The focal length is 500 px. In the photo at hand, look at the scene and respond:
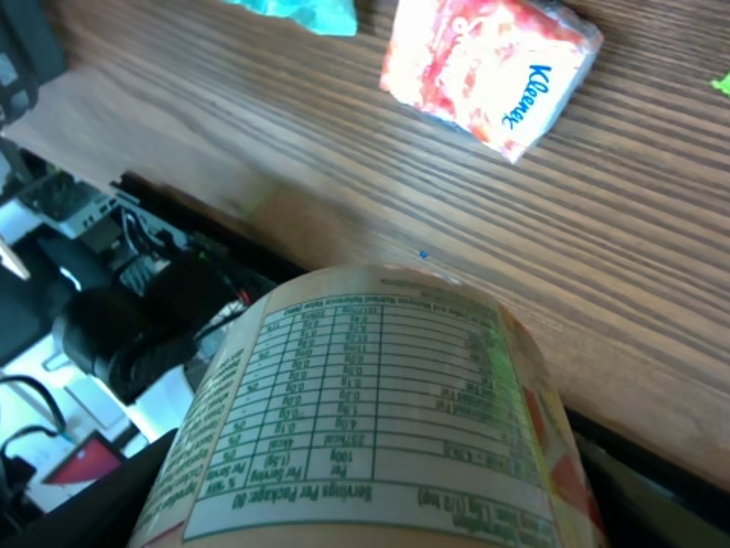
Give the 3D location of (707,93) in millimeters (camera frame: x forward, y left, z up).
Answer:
(169, -121, 63)

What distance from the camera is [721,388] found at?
9.87 inches

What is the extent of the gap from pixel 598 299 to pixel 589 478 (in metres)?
0.20

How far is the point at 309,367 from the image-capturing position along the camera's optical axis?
72 millimetres

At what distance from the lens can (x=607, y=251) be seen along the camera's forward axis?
236 mm

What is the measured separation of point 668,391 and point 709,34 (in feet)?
0.64

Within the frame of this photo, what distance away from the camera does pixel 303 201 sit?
0.36 metres

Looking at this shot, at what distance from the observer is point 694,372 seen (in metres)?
0.25

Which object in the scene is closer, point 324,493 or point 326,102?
point 324,493

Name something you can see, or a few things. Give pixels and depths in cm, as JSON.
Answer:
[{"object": "can", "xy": [379, 411], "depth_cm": 6.2}]

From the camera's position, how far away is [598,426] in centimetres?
33.3

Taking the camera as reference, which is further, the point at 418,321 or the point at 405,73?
the point at 405,73

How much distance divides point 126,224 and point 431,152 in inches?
14.93

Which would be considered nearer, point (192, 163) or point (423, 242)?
point (423, 242)

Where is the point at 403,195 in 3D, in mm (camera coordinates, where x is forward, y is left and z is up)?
(292, -23, 46)

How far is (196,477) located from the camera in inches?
2.54

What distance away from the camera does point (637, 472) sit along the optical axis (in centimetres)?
32.4

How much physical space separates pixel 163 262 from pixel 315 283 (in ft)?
1.49
